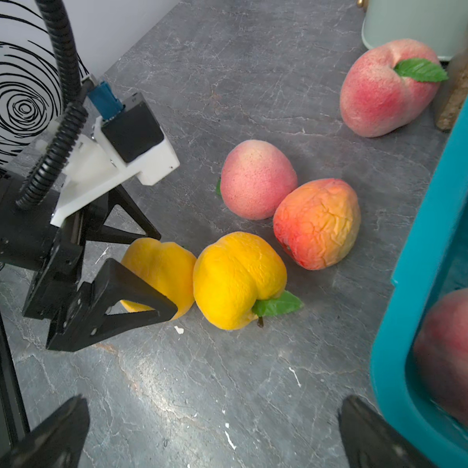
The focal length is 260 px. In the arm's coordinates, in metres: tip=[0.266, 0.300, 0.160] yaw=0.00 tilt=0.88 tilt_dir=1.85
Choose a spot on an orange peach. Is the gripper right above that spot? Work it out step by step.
Orange peach: pixel (316, 218)
Where the gripper would land: (271, 358)
Error right in the picture ≈ 0.049 m
Error up in the picture ≈ 0.095 m
Picture right, in the arm's axes = (cos(yaw), sin(yaw)) = (cos(0.00), sin(0.00)) = (1.000, 0.000)
Picture up, in the arm's axes = (-sin(yaw), cos(yaw)) = (0.000, 1.000)
Move = error right * picture right + error up * picture up = 0.049 * (1.000, 0.000) + 0.095 * (0.000, 1.000) = (0.049, 0.095) m
New position = tip + move = (0.266, 0.300) + (0.049, 0.095) = (0.315, 0.395) m
Distance to move = sqrt(0.049^2 + 0.095^2) = 0.107 m
Lined up (within 0.02 m)? 0.107 >= 0.02, so no
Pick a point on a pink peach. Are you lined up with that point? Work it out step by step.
Pink peach: pixel (383, 100)
Where the gripper would land: (271, 358)
Error right in the picture ≈ 0.118 m
Error up in the picture ≈ 0.197 m
Picture right, in the arm's axes = (cos(yaw), sin(yaw)) = (cos(0.00), sin(0.00)) = (1.000, 0.000)
Picture up, in the arm's axes = (-sin(yaw), cos(yaw)) = (0.000, 1.000)
Move = error right * picture right + error up * picture up = 0.118 * (1.000, 0.000) + 0.197 * (0.000, 1.000) = (0.118, 0.197) m
New position = tip + move = (0.266, 0.300) + (0.118, 0.197) = (0.384, 0.497) m
Distance to move = sqrt(0.118^2 + 0.197^2) = 0.230 m
Lined up (within 0.02 m)? 0.230 >= 0.02, so no
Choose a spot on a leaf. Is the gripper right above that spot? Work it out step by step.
Leaf: pixel (422, 70)
Where the gripper would land: (271, 358)
Error right in the picture ≈ 0.148 m
Error up in the picture ≈ 0.211 m
Picture right, in the arm's axes = (cos(yaw), sin(yaw)) = (cos(0.00), sin(0.00)) = (1.000, 0.000)
Picture up, in the arm's axes = (-sin(yaw), cos(yaw)) = (0.000, 1.000)
Move = error right * picture right + error up * picture up = 0.148 * (1.000, 0.000) + 0.211 * (0.000, 1.000) = (0.148, 0.211) m
New position = tip + move = (0.266, 0.300) + (0.148, 0.211) = (0.414, 0.511) m
Distance to move = sqrt(0.148^2 + 0.211^2) = 0.258 m
Lined up (within 0.02 m)? 0.258 >= 0.02, so no
